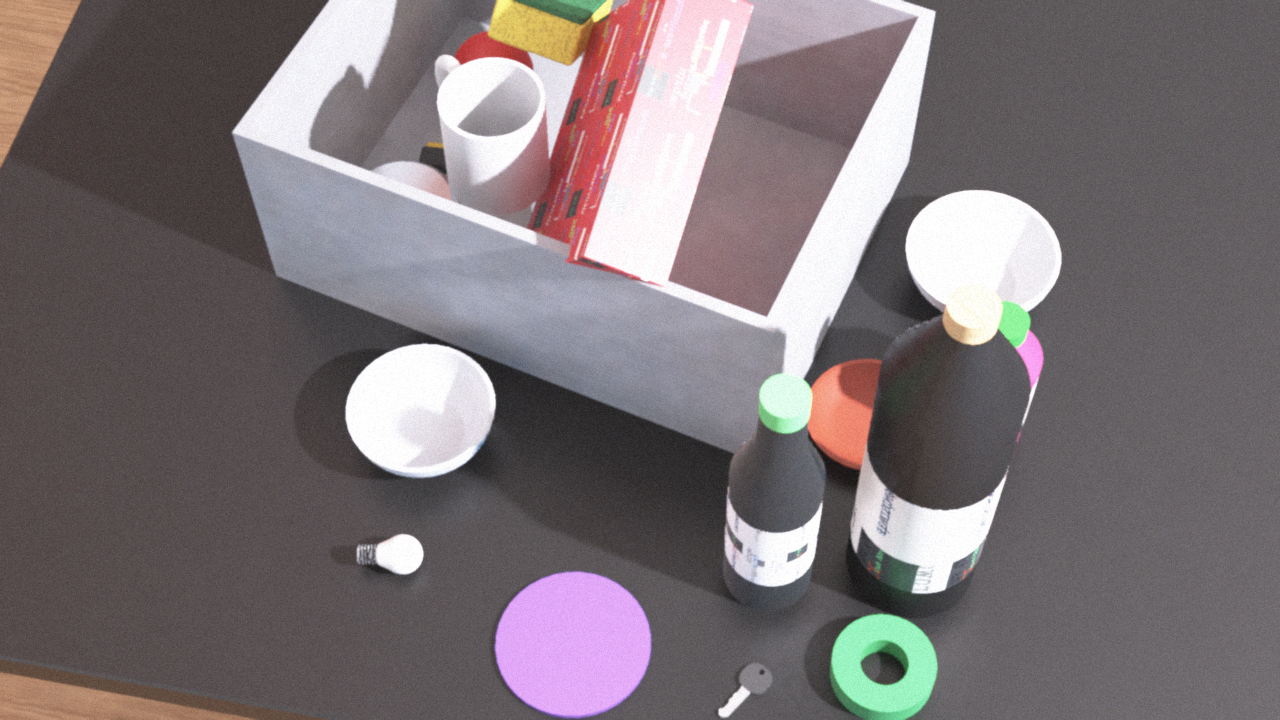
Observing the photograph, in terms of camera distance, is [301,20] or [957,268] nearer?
[957,268]

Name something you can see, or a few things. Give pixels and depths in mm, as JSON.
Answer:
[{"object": "box", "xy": [639, 133], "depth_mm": 1179}, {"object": "bulb", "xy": [393, 554], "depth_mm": 1244}]

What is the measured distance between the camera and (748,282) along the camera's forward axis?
1.387 metres

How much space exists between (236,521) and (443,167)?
330mm

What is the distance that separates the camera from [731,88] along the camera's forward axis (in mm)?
1459

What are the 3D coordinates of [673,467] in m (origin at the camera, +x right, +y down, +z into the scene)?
(0.024, 0.076, 1.306)

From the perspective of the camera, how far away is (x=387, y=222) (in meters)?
1.262

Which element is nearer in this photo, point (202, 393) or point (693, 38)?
point (693, 38)

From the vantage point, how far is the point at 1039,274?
136.7 cm

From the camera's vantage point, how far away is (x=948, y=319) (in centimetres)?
100.4

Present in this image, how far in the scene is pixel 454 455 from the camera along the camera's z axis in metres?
1.306

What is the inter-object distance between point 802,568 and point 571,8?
43.2 centimetres

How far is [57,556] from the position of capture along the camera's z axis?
1.273m

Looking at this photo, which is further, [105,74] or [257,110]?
[105,74]

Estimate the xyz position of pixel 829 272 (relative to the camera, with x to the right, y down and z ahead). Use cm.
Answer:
(13.2, -6.1, 128.1)

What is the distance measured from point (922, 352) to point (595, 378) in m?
0.336

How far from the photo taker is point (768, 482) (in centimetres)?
111.3

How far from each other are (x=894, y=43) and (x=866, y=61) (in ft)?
0.111
